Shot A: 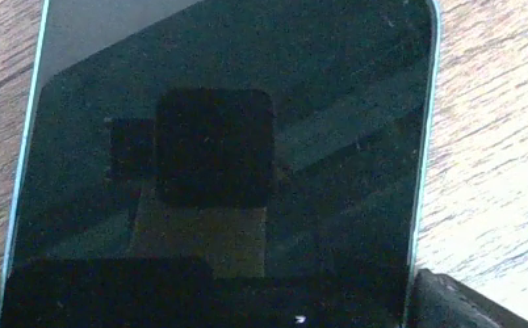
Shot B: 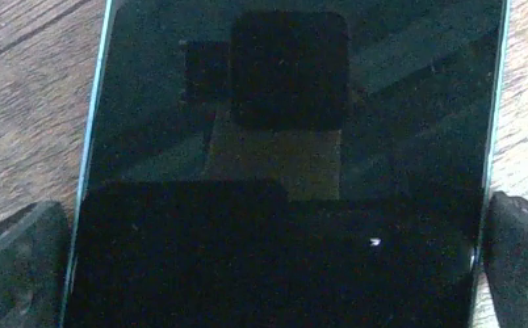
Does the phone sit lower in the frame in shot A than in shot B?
Yes
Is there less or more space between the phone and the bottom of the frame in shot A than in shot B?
Less
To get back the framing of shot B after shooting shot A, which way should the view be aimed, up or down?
Down
